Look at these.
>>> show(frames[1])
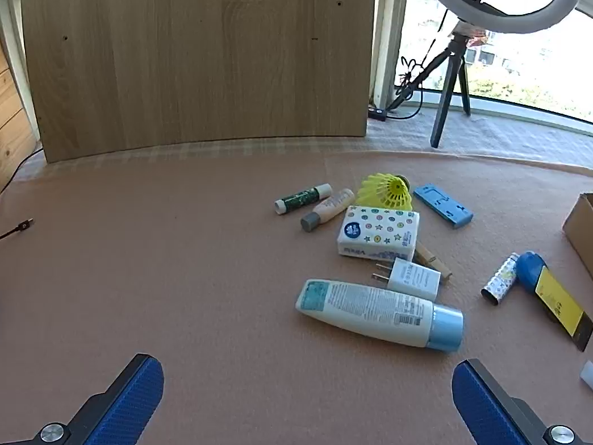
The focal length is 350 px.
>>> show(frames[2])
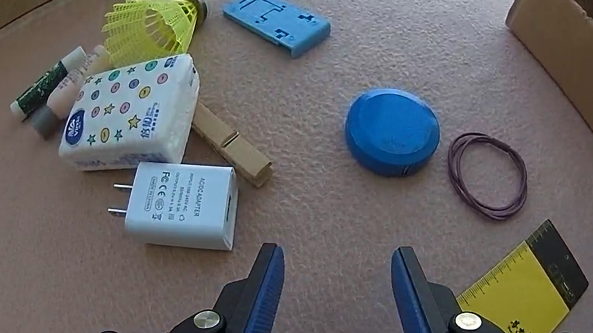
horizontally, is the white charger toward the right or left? Left.
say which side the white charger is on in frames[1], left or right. Right.
